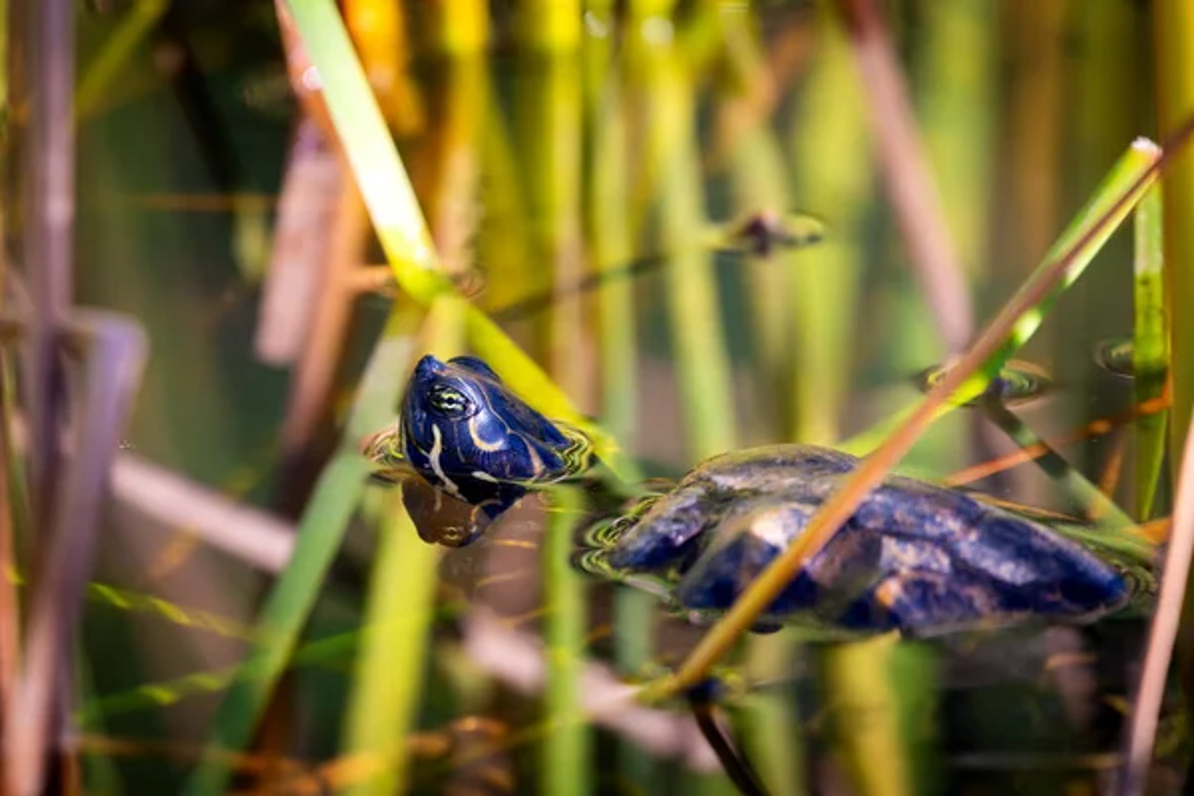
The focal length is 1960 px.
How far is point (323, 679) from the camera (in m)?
0.679
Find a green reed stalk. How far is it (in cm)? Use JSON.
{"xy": [934, 402], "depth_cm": 58.6}
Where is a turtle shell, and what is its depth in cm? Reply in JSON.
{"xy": [864, 558], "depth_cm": 68.3}
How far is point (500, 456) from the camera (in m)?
0.807
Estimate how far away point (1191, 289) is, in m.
0.641
